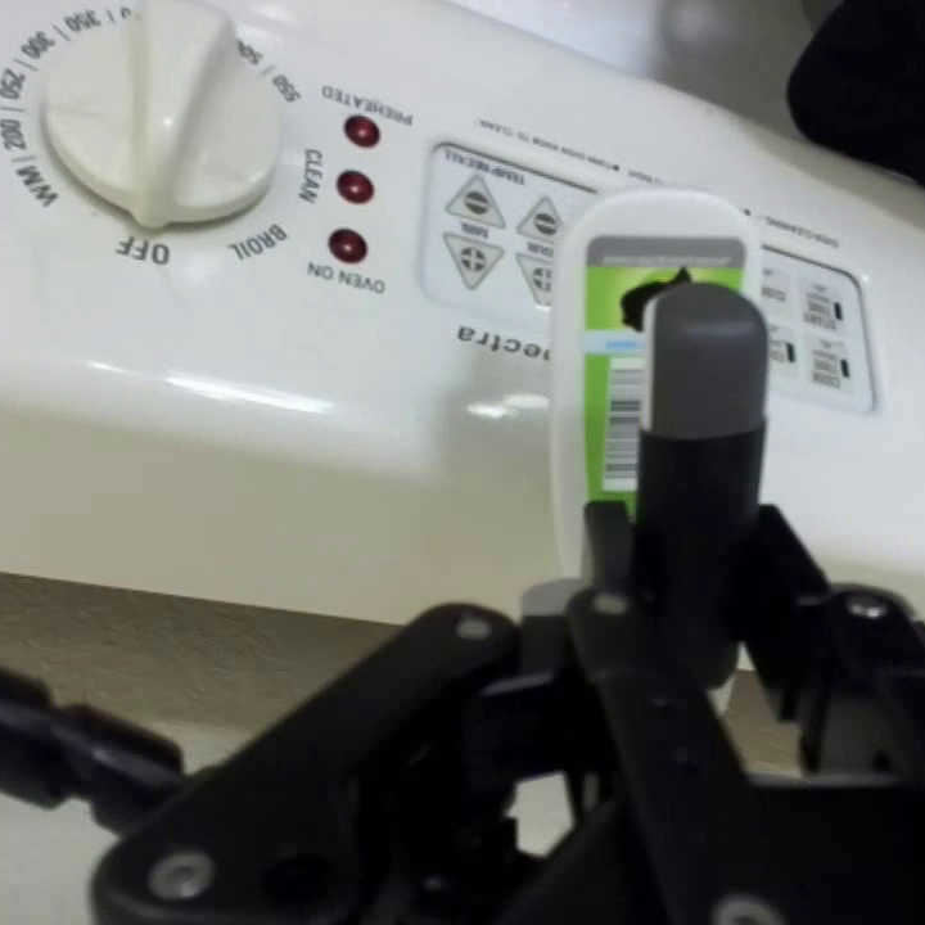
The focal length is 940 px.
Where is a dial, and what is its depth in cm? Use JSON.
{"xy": [162, 107], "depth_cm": 19.4}
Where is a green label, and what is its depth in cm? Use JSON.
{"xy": [636, 265], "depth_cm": 16.6}
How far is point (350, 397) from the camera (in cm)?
21.5
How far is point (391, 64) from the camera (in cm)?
25.3
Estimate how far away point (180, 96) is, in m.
0.194
